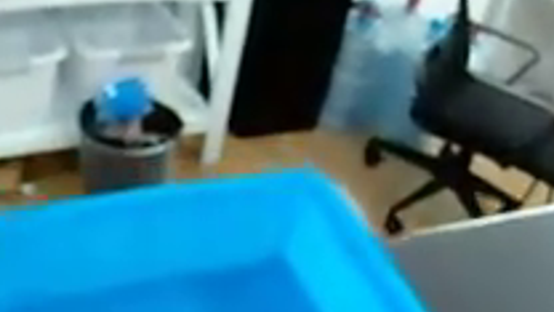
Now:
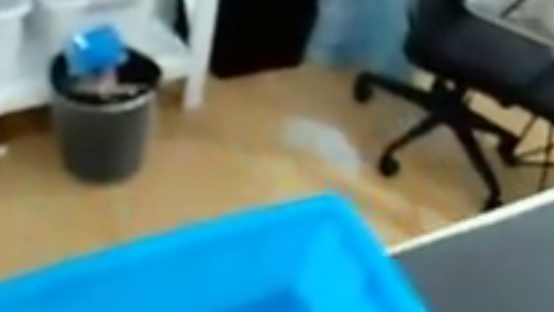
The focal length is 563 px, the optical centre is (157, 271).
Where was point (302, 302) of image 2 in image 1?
[289, 265]
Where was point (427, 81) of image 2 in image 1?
[434, 146]
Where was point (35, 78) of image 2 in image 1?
[66, 122]
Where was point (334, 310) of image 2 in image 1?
[315, 270]
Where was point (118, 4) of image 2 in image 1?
[147, 58]
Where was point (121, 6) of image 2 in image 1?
[149, 61]
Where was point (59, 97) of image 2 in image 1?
[87, 140]
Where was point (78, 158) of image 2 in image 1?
hidden
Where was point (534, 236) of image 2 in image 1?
[508, 243]
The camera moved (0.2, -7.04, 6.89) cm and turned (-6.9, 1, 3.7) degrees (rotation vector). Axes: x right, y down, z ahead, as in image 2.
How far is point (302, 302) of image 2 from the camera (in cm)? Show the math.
Match in image 1: (289, 265)
Lens distortion: small
With the camera's turn undone = (289, 265) rotated by (6.9, -1, -3.7) degrees = (277, 189)
Parallax in y = 189 - 302 = -113 px
Pixels from centre = 189 - 271 = -82 px
Depth = (focal length * move down - pixels from centre * move ahead) / parallax = (563 * (-7.04) - (-82) * 6.89) / (-113) = (-3963.52 - (-564.98)) / (-113) = -3398.54 / (-113) = 30.1 cm
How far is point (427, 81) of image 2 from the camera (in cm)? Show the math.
Match in image 1: (434, 146)
Lens distortion: too large to triangulate
Estimated depth ~ 168.1 cm
